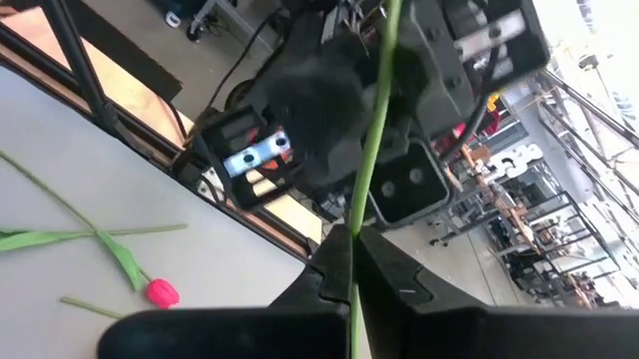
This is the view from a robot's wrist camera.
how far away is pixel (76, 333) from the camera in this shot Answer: approximately 0.376 m
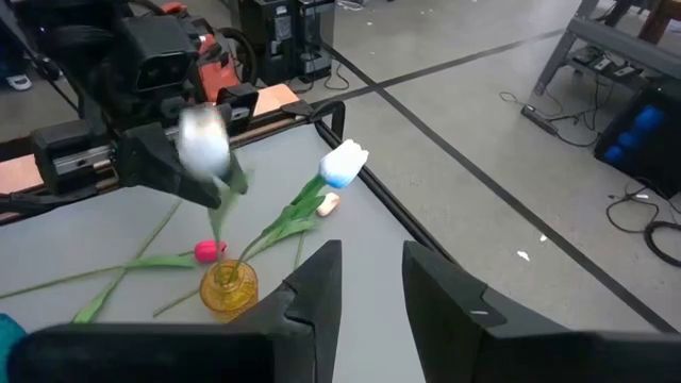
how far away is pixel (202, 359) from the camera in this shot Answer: approximately 0.035 m
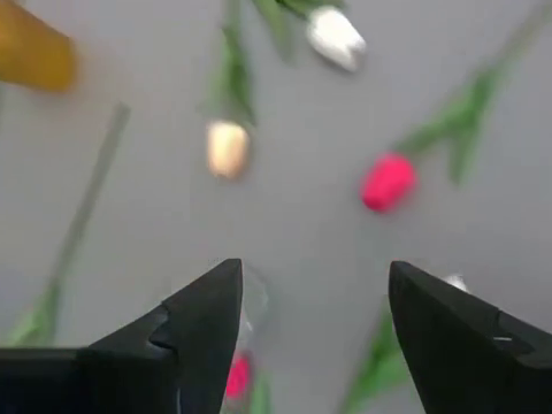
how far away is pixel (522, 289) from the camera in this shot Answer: approximately 0.267 m
